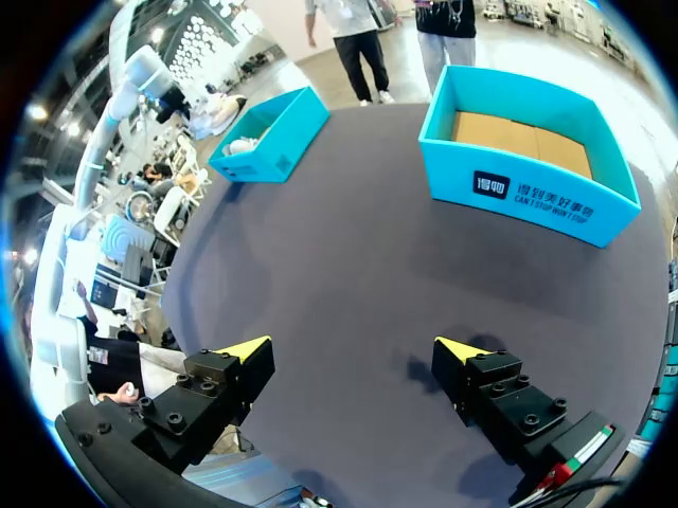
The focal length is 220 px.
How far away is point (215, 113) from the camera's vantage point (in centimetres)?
41.8

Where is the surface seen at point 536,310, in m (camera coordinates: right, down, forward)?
(0.277, 0.076, 0.248)

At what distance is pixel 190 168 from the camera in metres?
2.014

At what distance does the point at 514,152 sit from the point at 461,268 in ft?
0.941

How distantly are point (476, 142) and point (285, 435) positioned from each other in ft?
2.390

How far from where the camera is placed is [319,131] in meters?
0.617

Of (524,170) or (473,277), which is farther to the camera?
(473,277)

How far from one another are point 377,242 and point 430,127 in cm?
22.0

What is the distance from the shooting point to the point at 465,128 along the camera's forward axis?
397mm

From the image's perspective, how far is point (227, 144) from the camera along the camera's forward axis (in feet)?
2.249

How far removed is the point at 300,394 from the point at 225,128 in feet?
2.227

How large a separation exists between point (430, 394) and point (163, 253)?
401.8 centimetres

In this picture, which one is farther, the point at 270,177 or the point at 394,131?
the point at 270,177

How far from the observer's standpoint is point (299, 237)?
48.3 centimetres

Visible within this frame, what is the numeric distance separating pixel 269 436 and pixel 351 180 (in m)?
0.602

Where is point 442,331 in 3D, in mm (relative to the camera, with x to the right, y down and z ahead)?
(132, 107, 303)

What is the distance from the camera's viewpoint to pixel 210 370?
2.36 inches

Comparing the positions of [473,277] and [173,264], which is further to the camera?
[173,264]

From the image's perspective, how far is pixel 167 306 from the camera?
70.4cm

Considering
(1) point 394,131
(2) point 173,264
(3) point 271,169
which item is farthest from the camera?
(2) point 173,264

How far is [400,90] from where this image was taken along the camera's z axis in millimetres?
1827

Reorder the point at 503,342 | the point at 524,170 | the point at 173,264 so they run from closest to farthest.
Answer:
the point at 524,170 → the point at 503,342 → the point at 173,264

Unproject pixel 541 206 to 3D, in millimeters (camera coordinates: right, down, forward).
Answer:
(286, -81, 242)
